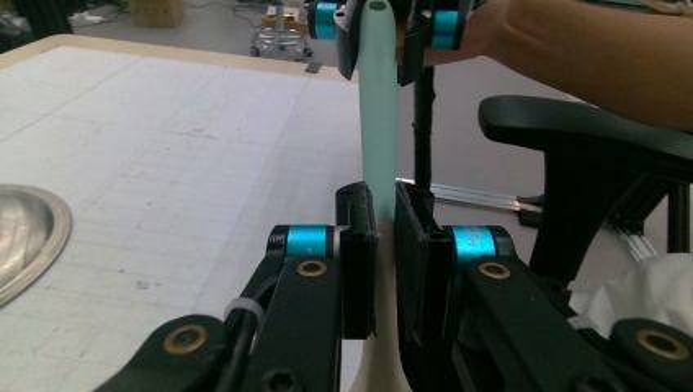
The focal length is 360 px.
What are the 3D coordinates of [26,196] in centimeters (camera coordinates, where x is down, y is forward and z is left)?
(0.1, 27.7, 25.2)

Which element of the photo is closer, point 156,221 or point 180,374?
point 180,374

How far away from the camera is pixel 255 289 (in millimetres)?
70

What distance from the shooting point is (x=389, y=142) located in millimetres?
102

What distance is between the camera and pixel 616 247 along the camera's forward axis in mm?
1309

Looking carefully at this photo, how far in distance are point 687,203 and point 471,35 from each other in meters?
1.021

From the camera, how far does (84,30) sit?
2.289 meters

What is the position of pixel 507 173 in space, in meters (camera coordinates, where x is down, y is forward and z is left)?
(-0.098, 1.559, -0.708)

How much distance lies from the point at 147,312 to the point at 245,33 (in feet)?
8.878

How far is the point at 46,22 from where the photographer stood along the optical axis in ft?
3.822

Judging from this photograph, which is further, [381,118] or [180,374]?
[381,118]

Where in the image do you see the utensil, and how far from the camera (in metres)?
(376,105), 0.111 metres

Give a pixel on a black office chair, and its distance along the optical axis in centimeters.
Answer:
(589, 147), 35.3 centimeters

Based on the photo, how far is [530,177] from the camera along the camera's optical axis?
5.135 ft

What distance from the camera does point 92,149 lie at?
0.339 meters

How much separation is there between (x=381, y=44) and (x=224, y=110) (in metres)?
0.337

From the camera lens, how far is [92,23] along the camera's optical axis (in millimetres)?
2418

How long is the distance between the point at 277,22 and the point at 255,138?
212.4 cm

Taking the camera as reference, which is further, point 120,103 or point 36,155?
point 120,103
